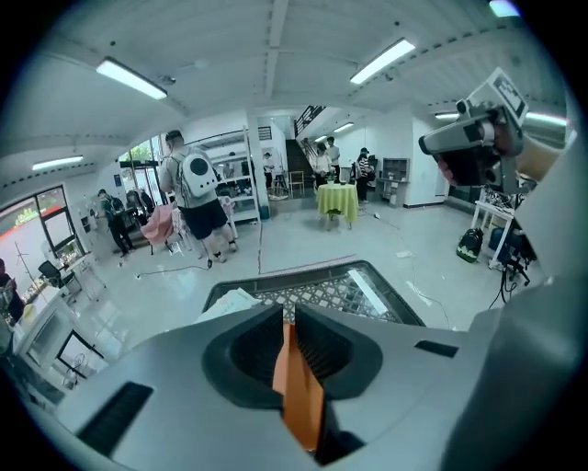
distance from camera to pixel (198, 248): 1.9 m
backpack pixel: (198, 174)
